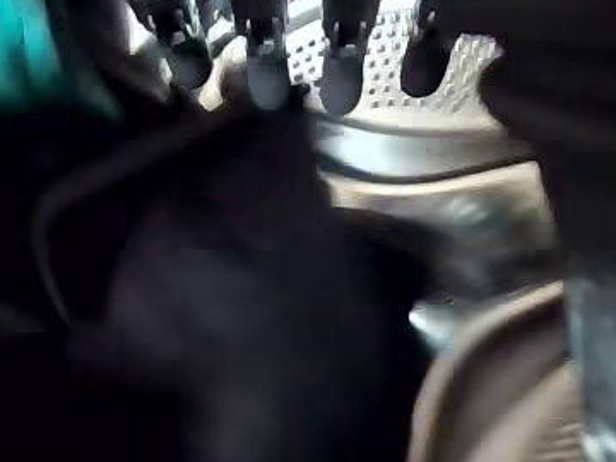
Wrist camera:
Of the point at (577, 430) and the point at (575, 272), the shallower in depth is the point at (575, 272).
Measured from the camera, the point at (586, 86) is 61 mm away.
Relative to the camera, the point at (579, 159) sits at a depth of 69 mm.
